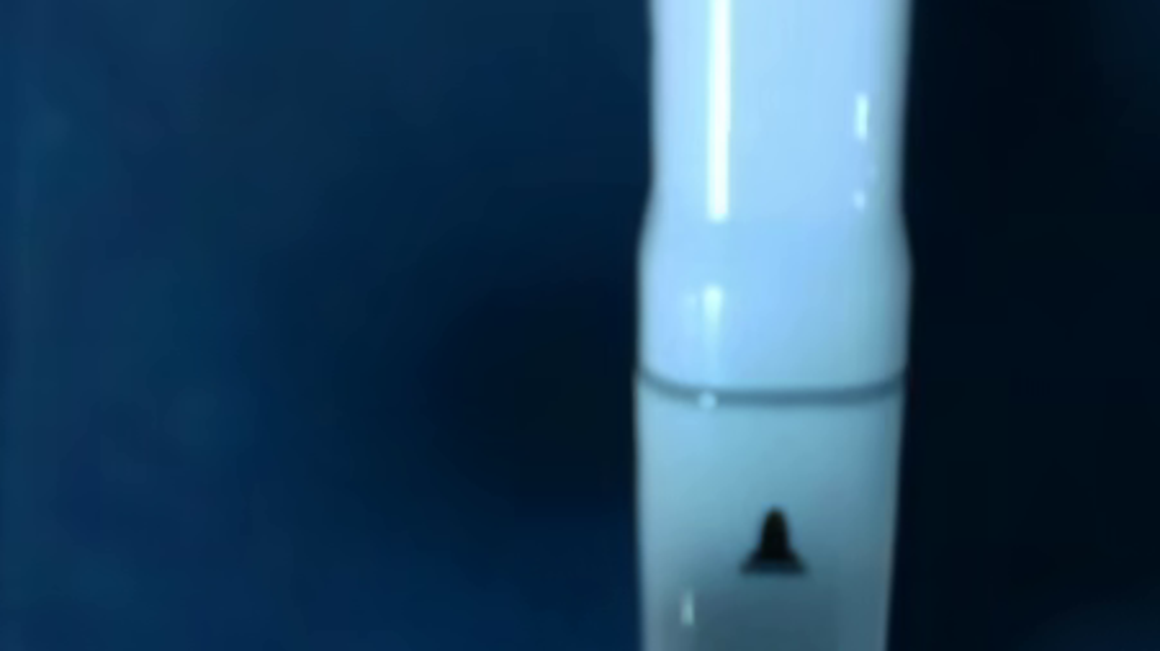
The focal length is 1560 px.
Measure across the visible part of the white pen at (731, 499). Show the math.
Real size ~ 1.6 cm
Edges: (638, 497), (892, 504)
Apparent size = sqrt((892 - 638)**2 + (504 - 497)**2) = 254 px
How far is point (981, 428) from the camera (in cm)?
15.5
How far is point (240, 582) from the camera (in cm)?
16.1
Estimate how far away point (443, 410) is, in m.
0.152
